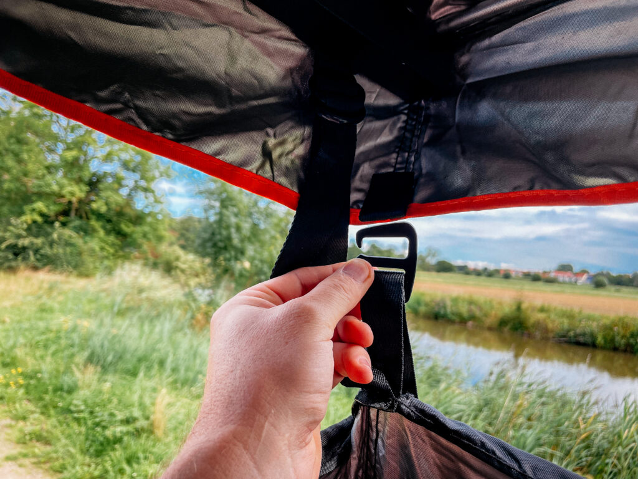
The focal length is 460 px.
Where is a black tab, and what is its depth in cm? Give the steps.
Location: (387, 343)
Endpoints: (387, 271), (388, 408)
Apparent size = √((388 − 387)² + (408 − 271)²) = 137 px
True size ≈ 8.5 cm
Distance from the camera = focal length × true size / apparent size = 460 × 8.5 / 137 = 28.5 cm
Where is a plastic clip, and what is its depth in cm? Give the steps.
Location: (394, 262)
Endpoints: (376, 226), (414, 285)
Apparent size = √((414 − 376)² + (285 − 226)²) = 70 px
True size ≈ 4.6 cm
Distance from the camera = focal length × true size / apparent size = 460 × 4.6 / 70 = 30.2 cm
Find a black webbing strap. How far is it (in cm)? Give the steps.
Location: (326, 176)
Endpoints: (311, 266), (343, 74)
Apparent size = √((343 − 311)² + (266 − 74)²) = 195 px
True size ≈ 11.8 cm
Distance from the camera = focal length × true size / apparent size = 460 × 11.8 / 195 = 27.8 cm
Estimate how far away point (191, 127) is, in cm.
26.8
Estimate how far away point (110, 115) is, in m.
0.246
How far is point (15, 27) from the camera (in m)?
0.216
